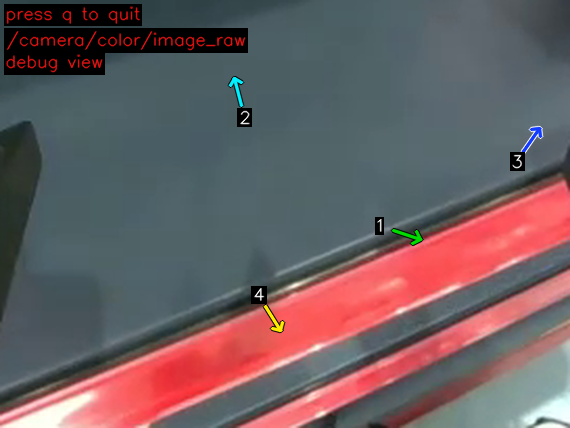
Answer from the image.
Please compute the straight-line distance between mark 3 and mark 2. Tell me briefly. Somewhere around 6 in.
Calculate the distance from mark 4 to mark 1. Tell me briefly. My estimate is 3 in.
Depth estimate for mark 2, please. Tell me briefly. I'd say 14 in.
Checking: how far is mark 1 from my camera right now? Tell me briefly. The depth is 13 in.
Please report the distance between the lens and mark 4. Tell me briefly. Its depth is about 13 in.
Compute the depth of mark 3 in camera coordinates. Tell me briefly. About 14 in from the camera.
